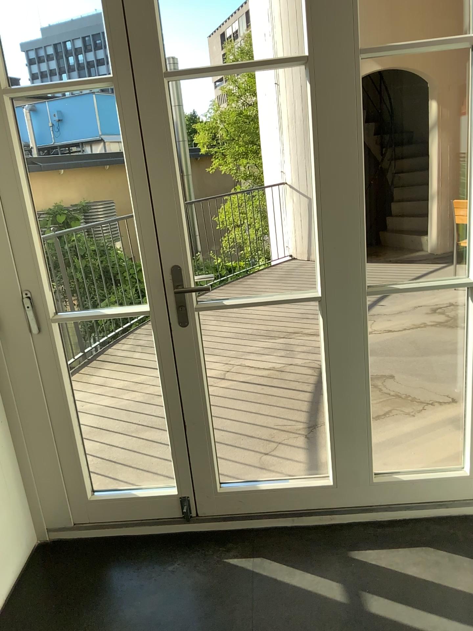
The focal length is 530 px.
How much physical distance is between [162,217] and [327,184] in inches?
22.5

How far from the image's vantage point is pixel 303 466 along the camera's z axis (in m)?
2.65

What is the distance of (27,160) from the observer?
248 centimetres

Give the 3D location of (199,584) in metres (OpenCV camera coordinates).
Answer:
(-0.14, 0.97, 1.89)

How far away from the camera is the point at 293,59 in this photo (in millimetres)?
1719

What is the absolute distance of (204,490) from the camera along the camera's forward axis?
6.99 ft

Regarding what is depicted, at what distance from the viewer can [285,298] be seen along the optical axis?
74.4 inches

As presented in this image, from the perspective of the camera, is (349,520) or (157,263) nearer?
(157,263)

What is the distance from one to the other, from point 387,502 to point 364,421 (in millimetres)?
371

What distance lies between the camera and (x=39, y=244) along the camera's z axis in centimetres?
188

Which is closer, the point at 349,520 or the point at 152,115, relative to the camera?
the point at 152,115

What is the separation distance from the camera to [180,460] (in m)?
2.10

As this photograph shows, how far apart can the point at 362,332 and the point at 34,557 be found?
5.16 ft

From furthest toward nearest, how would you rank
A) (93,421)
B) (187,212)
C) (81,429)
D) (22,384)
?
(93,421) > (81,429) > (22,384) > (187,212)

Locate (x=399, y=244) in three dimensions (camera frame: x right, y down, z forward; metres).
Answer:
(1.32, -0.57, 4.30)

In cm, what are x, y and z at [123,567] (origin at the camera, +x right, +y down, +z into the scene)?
(-44, 97, 202)

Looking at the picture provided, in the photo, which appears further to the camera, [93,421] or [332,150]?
[93,421]

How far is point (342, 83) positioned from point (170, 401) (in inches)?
50.2

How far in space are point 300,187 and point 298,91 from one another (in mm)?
308

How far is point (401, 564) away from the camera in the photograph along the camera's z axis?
74.4 inches

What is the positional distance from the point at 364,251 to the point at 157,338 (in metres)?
0.82

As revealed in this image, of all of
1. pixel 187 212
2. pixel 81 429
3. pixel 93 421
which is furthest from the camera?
pixel 93 421

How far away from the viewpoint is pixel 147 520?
2182 millimetres
